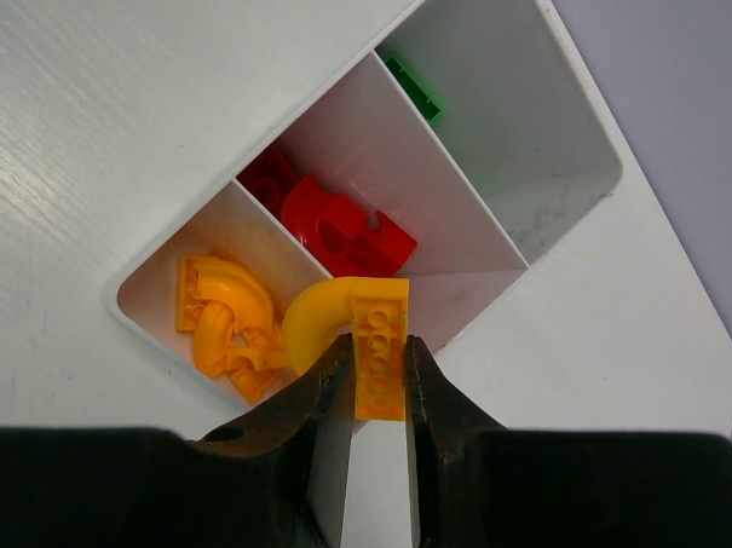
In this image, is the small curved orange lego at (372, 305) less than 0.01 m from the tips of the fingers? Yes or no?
No
